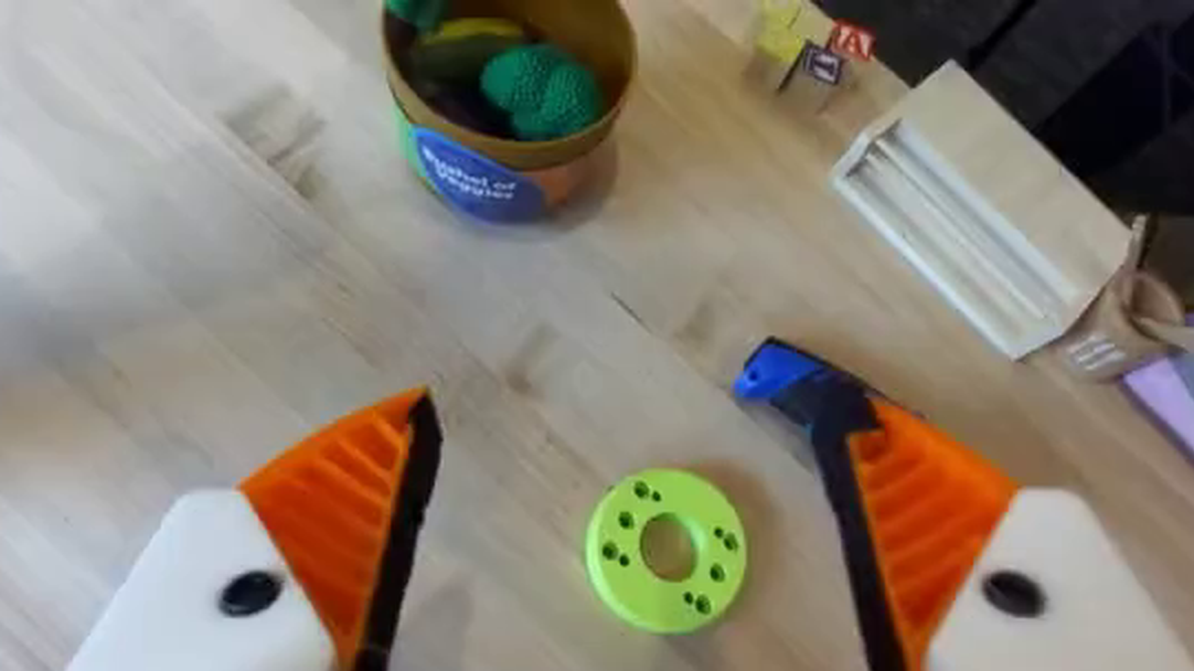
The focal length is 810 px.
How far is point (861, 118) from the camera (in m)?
0.610
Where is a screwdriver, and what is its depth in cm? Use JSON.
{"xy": [800, 380], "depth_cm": 47.5}
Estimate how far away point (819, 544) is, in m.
0.478
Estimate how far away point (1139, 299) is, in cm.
54.5
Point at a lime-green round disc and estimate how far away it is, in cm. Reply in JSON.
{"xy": [665, 550], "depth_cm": 44.7}
